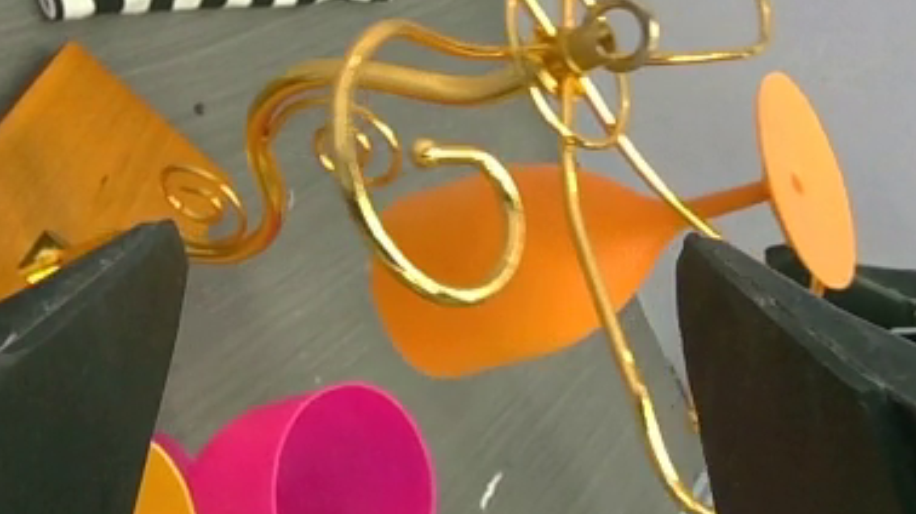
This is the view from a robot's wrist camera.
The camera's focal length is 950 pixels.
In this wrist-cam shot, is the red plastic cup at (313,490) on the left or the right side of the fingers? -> left
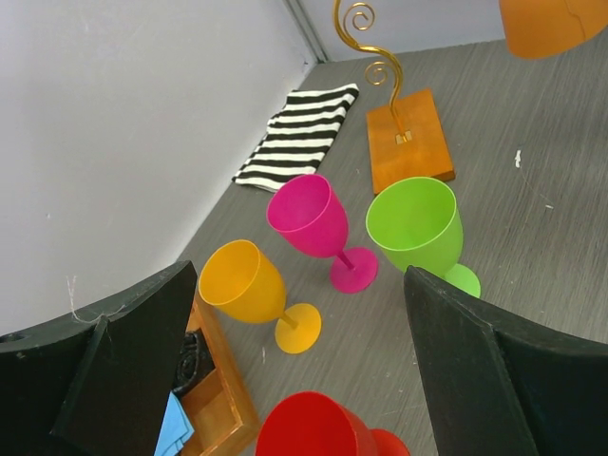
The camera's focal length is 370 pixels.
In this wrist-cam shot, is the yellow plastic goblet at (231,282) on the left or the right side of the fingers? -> left
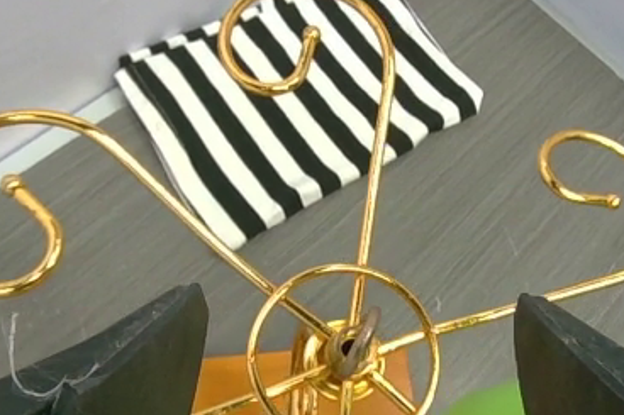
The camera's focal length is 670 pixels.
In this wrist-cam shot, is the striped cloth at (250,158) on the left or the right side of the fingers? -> left
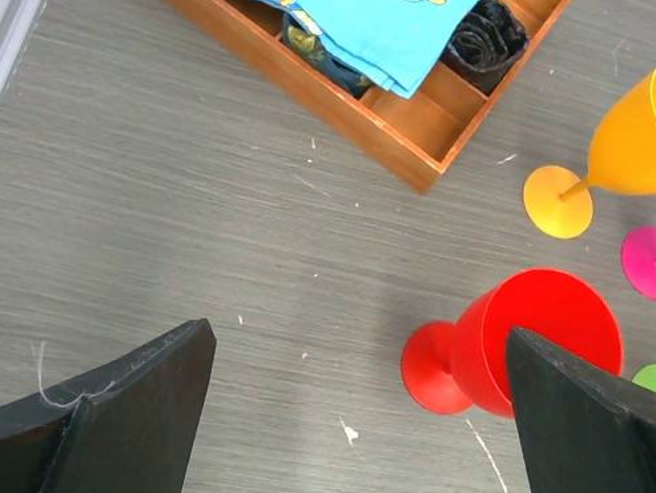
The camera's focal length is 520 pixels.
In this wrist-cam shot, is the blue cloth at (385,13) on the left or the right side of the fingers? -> right
